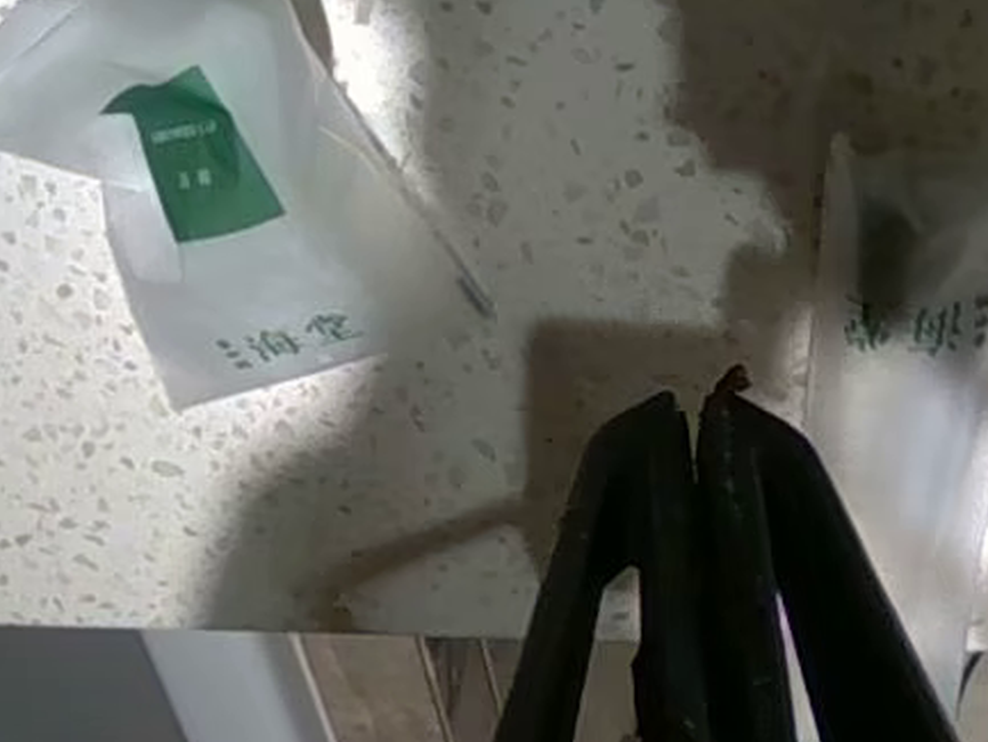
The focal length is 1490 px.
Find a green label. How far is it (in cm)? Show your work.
Position in the image: (211, 186)
Endpoints: (152, 85), (233, 231)
Apparent size = sqrt((233 - 152)**2 + (231 - 85)**2) = 167 px
True size ~ 2.6 cm
Distance from the camera = focal length * true size / apparent size = 1490 * 2.6 / 167 = 23.2 cm
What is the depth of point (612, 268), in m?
0.263
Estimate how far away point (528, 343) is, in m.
0.276
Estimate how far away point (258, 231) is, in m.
0.242
